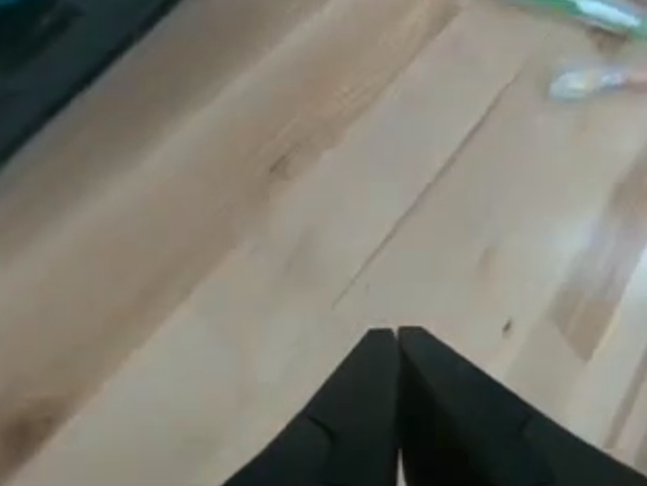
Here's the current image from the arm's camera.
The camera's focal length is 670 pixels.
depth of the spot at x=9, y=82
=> About 7.9 inches from the camera.
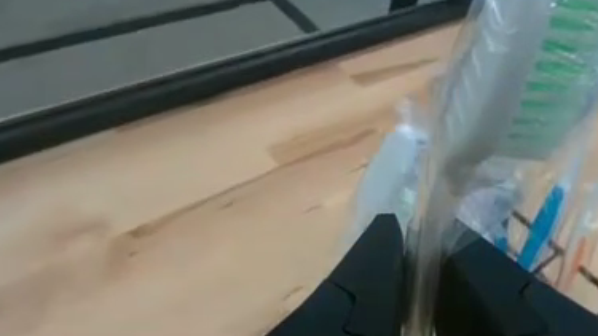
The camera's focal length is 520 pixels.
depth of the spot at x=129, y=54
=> About 71.8 inches from the camera.
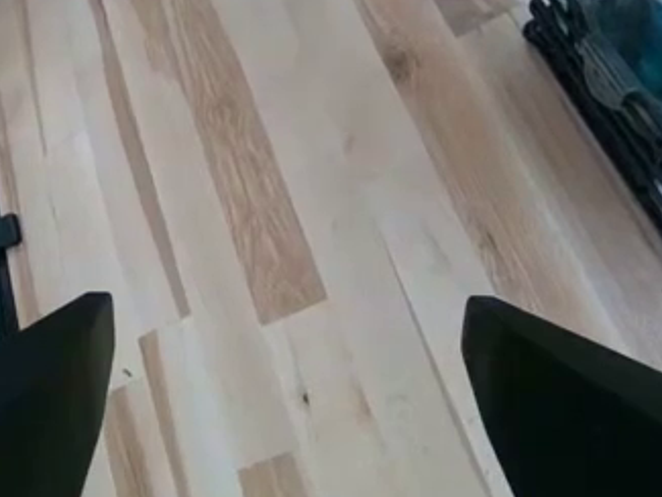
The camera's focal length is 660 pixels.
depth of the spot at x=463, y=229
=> About 15.1 inches from the camera.
